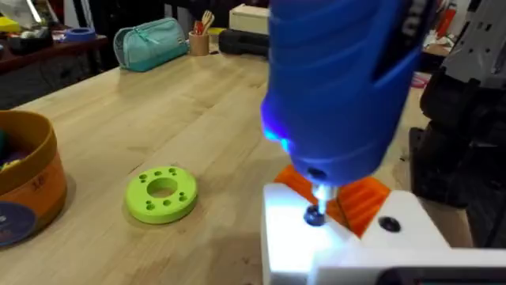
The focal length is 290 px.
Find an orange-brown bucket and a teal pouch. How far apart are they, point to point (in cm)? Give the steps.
Orange-brown bucket: at (28, 178), depth ~ 28.4 cm
Teal pouch: at (150, 41), depth ~ 71.5 cm
Offset across the image ~ 29.2 cm
Depth offset = 71.5 - 28.4 = 43.1 cm
Straight-line distance = sqrt(offset across the image**2 + depth offset**2) = sqrt(29.2**2 + 43.1**2) = 52.1 cm
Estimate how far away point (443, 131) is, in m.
0.417
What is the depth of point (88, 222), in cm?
33.6
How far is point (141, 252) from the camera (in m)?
0.308
